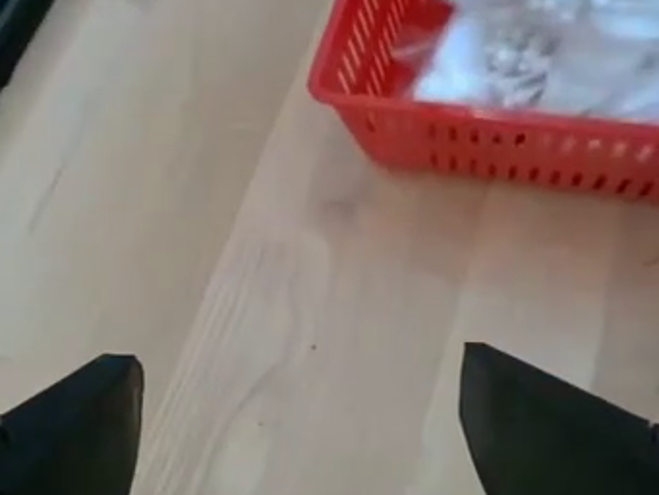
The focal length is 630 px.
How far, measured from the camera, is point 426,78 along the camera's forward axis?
0.21 metres

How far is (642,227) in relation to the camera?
9.26 inches

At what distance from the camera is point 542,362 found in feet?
0.72

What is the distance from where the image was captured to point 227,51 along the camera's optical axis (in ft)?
0.98

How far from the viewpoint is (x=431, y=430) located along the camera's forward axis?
216mm

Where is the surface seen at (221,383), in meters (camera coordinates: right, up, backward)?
(-0.041, -0.052, -0.233)

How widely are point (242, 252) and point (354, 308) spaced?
52 mm

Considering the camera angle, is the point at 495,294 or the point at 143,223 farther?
the point at 143,223

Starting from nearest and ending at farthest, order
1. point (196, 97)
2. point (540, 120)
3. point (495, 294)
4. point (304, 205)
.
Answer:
point (540, 120) < point (495, 294) < point (304, 205) < point (196, 97)

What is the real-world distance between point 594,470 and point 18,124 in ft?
1.02

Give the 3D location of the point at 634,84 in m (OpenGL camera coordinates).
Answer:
(0.089, 0.048, -0.199)

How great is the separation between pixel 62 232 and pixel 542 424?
9.48 inches

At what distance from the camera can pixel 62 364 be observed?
245 mm

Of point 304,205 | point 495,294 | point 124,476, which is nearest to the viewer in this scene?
point 124,476

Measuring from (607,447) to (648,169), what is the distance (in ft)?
0.53

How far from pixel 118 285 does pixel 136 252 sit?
0.63 inches

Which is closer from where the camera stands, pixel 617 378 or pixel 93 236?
pixel 617 378

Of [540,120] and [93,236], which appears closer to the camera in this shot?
[540,120]

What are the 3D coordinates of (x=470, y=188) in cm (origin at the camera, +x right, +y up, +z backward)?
(5.3, 2.3, -25.1)

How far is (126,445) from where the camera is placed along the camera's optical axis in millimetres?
90

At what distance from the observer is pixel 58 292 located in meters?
0.26

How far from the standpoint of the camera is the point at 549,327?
8.86 inches

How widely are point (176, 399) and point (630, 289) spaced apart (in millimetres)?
165
